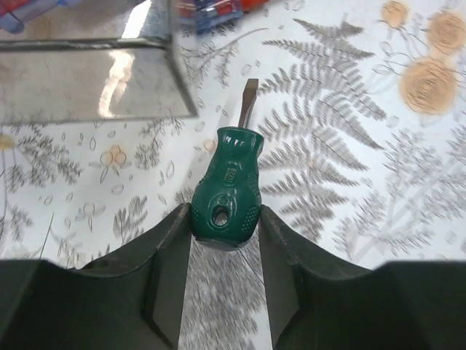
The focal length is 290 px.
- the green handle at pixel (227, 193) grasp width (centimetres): 2.9
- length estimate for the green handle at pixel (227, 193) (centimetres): 5.9
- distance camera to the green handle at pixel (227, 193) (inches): 5.1
